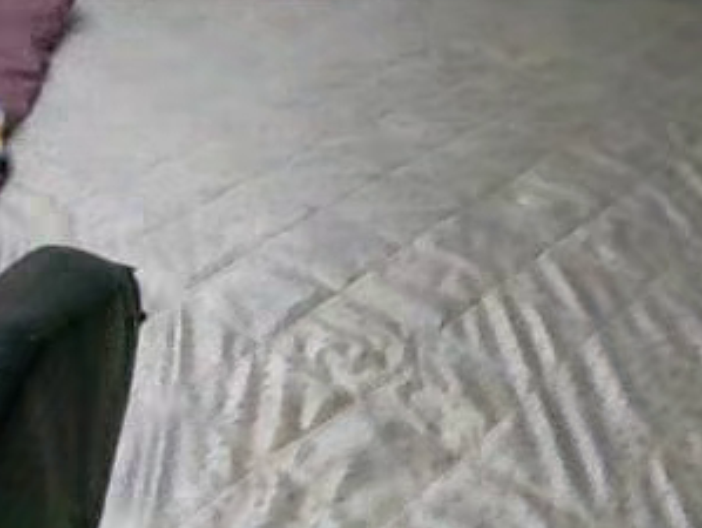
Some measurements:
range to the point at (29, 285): 0.09 metres
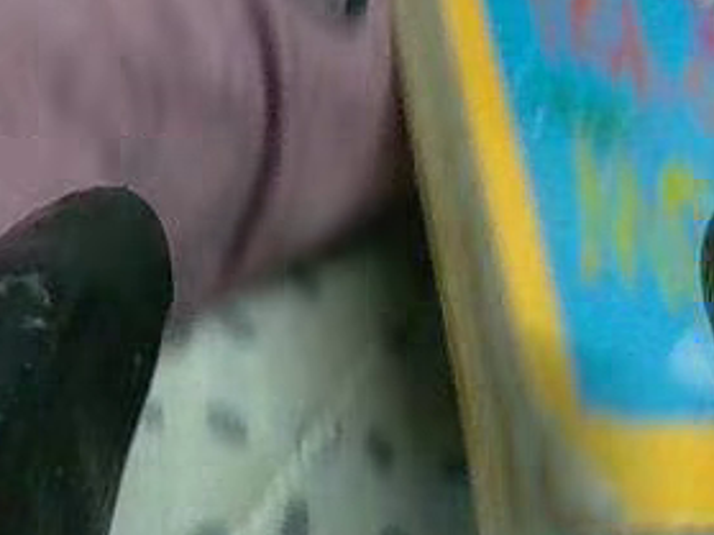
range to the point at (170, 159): 0.12 metres
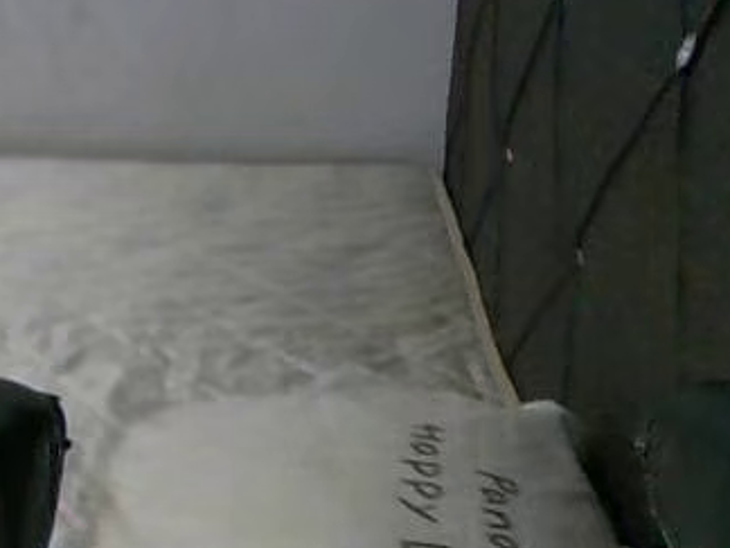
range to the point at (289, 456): 0.49 metres
